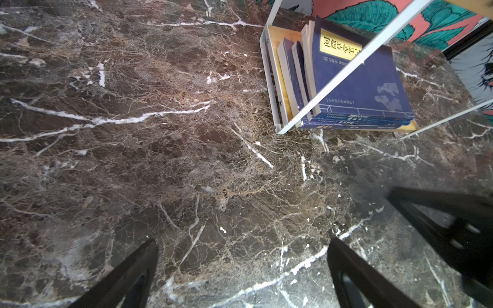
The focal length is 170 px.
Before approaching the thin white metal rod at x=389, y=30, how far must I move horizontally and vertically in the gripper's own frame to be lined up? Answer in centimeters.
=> right: 11.5 centimetres / up: 10.4 centimetres
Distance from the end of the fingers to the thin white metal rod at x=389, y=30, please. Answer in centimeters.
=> 18.0 centimetres
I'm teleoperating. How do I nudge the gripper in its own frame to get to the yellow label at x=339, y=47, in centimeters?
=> right: 15.8 centimetres / up: 9.9 centimetres / forward: 24.5 centimetres
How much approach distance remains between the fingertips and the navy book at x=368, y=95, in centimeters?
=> 21.2 centimetres
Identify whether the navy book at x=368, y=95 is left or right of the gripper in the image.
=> right
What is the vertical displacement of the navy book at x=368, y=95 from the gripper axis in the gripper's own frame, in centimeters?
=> up: 3.6 centimetres
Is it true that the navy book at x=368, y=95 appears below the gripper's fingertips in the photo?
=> no
